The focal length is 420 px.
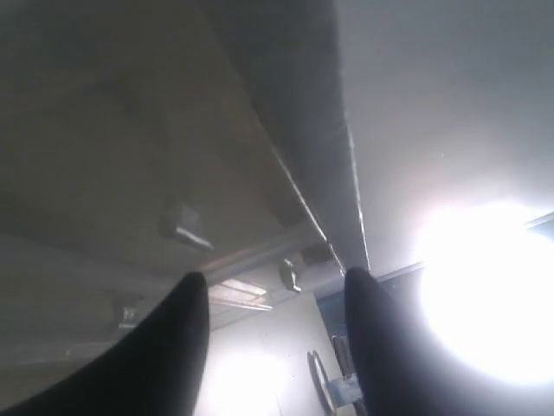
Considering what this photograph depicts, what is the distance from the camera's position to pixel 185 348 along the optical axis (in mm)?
101

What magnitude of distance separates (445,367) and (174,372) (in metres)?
0.056

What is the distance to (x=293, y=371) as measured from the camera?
3.498 feet

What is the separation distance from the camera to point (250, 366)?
2.484 ft

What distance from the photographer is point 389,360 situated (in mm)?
89

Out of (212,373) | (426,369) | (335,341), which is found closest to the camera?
(426,369)

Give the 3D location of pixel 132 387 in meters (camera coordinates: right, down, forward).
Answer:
(-0.023, 0.032, 0.069)

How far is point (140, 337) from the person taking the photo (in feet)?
0.271

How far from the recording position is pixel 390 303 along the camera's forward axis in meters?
0.093

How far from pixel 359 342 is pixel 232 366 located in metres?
0.616

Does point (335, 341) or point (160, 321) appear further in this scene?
point (335, 341)

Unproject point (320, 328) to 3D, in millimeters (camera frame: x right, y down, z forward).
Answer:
(206, 631, 1939)

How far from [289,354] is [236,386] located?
0.478m

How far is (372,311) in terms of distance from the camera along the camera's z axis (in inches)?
3.84

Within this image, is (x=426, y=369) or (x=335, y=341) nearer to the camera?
(x=426, y=369)

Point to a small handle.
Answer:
[290,276]

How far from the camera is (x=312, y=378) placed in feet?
4.144

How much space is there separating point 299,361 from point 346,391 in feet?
1.312
